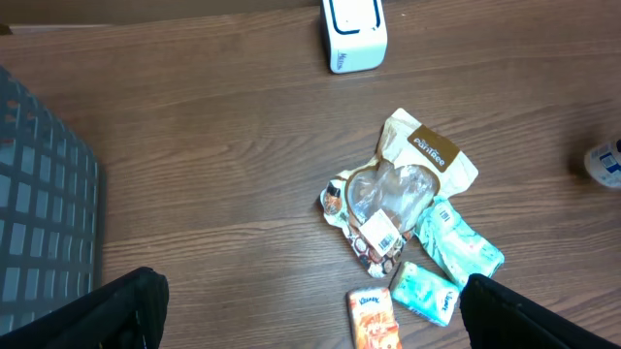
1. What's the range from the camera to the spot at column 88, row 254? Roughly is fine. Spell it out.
Thirty-six centimetres
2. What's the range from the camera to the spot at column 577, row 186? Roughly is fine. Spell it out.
Forty-seven centimetres
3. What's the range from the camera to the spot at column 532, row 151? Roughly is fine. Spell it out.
Forty-nine centimetres
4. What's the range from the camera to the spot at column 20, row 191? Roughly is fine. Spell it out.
Twenty-seven centimetres
